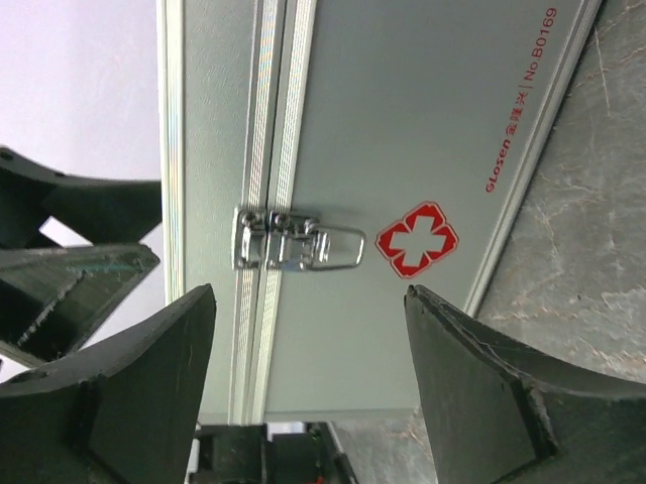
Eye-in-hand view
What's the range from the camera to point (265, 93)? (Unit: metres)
0.157 m

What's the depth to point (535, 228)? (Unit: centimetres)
19.5 cm

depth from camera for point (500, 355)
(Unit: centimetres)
8.7 cm

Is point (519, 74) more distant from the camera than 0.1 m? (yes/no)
yes

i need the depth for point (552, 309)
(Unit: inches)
7.2 in

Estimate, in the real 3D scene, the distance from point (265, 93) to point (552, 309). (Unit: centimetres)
14.4 cm

